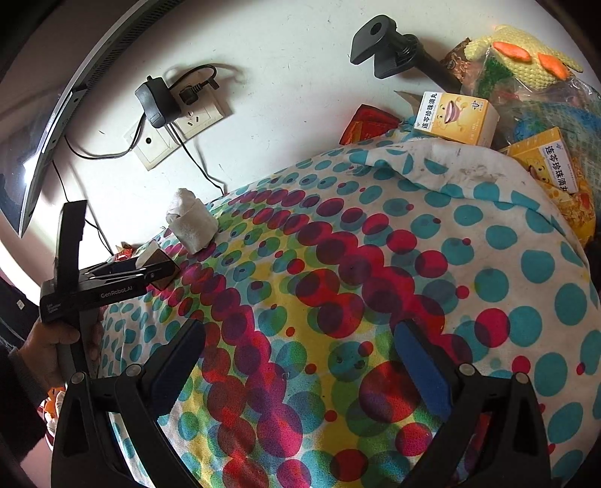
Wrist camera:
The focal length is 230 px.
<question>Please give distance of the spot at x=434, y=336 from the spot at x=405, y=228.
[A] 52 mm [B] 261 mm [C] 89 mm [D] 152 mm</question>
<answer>C</answer>
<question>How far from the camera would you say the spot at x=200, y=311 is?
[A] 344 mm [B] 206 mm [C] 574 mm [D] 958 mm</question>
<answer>B</answer>
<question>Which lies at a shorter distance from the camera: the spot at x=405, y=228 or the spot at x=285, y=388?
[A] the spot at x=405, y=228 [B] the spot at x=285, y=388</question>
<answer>B</answer>
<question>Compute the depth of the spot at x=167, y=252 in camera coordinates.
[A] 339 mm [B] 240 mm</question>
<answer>A</answer>
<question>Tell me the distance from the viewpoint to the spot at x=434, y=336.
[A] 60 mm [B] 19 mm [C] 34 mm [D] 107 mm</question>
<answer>D</answer>
